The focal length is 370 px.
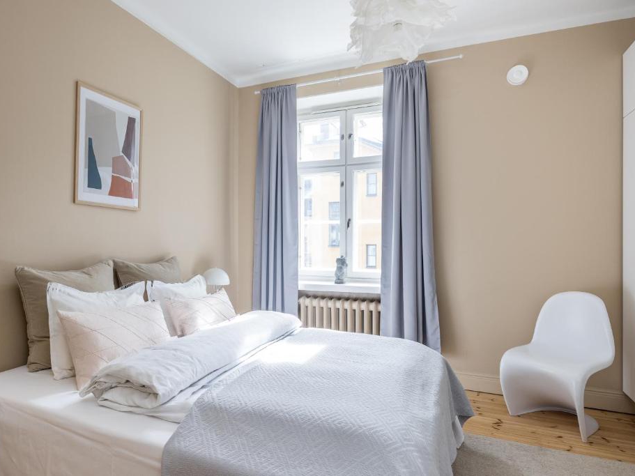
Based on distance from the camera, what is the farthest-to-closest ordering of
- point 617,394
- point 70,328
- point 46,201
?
point 617,394, point 46,201, point 70,328

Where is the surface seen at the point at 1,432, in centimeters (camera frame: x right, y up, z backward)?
(-133, -82, -159)

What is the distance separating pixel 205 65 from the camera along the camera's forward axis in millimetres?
3383

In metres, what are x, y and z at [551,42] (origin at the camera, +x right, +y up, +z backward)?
(1.75, 1.46, -2.72)

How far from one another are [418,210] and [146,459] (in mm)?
2408

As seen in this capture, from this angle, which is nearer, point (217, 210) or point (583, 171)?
point (583, 171)

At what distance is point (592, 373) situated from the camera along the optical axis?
216 cm

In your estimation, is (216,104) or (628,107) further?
(216,104)

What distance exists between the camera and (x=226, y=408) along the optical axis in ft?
4.48

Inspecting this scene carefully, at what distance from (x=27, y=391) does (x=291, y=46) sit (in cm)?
293

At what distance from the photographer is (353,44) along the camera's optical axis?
1.68 meters

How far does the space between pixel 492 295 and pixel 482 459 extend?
126 centimetres

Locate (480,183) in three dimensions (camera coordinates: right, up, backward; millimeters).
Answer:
(1306, 435, -2911)

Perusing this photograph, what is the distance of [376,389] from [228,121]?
3.06 metres

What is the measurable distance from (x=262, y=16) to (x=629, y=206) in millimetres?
2886

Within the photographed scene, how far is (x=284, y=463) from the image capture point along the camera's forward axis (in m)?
1.14

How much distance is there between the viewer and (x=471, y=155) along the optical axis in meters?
2.94

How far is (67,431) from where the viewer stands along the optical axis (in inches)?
56.6

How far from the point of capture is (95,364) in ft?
5.47

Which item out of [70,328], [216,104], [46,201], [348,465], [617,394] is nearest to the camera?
[348,465]

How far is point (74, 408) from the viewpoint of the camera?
149 cm

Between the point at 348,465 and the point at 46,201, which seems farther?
the point at 46,201

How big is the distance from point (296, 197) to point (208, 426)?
2423 millimetres
